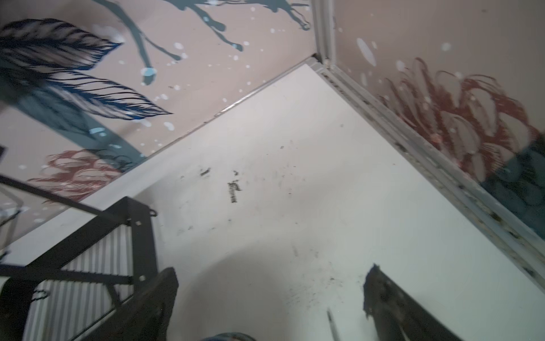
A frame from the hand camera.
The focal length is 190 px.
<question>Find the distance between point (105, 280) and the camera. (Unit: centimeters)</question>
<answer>~24.7 centimeters.</answer>
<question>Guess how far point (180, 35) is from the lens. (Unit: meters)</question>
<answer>~0.401 meters.</answer>
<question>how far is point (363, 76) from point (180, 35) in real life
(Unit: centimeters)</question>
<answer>~40.9 centimeters.</answer>
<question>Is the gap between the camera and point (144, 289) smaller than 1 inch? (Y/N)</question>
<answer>N.</answer>
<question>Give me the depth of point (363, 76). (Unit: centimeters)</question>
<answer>~43.8 centimeters.</answer>
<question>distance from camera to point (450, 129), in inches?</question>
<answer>~11.7 inches.</answer>
